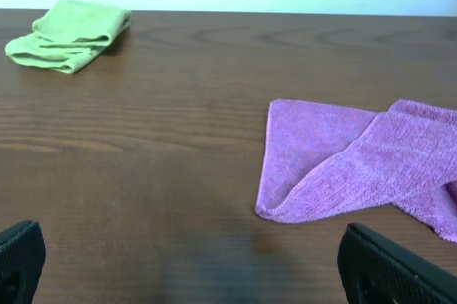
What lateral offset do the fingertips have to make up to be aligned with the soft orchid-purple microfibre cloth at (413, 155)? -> right 9 inches
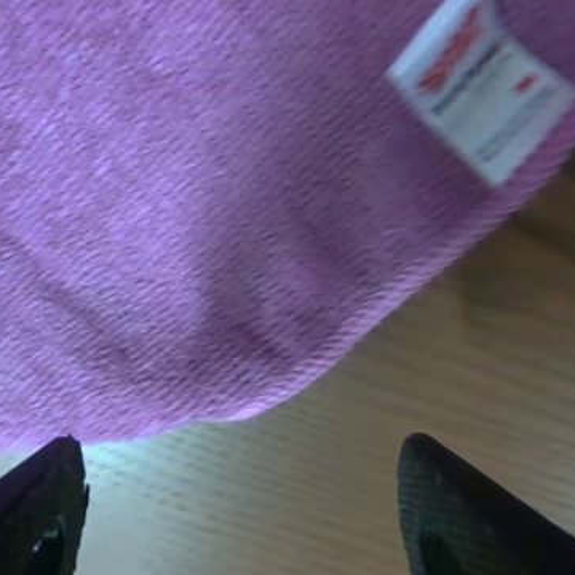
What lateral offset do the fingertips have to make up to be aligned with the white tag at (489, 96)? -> right 2 inches
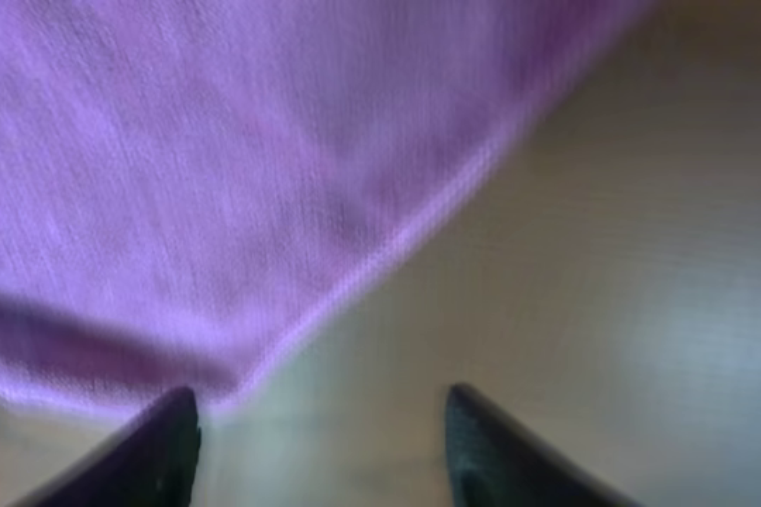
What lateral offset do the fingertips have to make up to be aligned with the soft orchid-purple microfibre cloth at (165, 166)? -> left 2 inches
